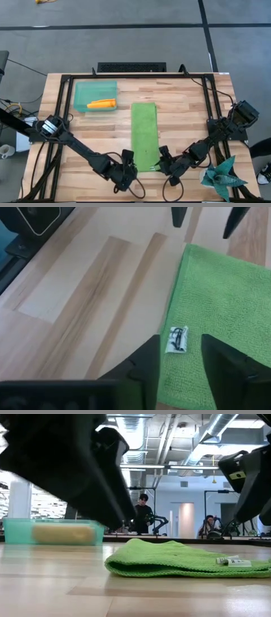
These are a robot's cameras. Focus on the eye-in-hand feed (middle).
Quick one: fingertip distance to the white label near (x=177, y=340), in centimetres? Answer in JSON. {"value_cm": 5.1}
